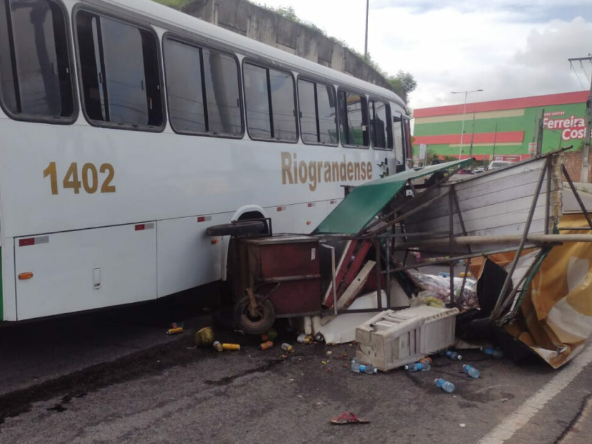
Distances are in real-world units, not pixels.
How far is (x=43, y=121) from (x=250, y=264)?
7.89ft

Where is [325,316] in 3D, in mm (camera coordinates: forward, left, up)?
(5621, -323, -1015)

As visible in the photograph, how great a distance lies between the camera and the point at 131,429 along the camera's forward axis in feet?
12.1

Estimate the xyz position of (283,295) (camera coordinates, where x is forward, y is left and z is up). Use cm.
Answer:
(551, 13, -77)

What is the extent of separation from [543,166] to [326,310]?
103 inches

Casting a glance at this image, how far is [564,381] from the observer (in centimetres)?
452

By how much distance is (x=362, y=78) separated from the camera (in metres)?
27.2

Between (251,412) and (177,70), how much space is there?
3711mm

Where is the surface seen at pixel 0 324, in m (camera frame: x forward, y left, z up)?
(4.26, 2.39, -0.83)

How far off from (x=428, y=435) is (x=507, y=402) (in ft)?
3.00

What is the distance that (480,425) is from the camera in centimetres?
373

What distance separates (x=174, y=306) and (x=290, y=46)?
51.5ft

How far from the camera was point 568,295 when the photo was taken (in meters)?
5.05

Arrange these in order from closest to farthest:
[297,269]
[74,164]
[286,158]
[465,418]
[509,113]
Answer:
1. [465,418]
2. [74,164]
3. [297,269]
4. [286,158]
5. [509,113]

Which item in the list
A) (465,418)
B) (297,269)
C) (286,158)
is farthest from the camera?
(286,158)

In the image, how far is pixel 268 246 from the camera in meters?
5.43

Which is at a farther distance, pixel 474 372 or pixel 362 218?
pixel 362 218

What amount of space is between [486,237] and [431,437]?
245 centimetres

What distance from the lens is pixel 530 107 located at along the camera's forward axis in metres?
61.6

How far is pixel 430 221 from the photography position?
6327mm

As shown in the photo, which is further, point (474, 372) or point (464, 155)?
point (464, 155)

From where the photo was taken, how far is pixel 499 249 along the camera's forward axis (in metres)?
5.30
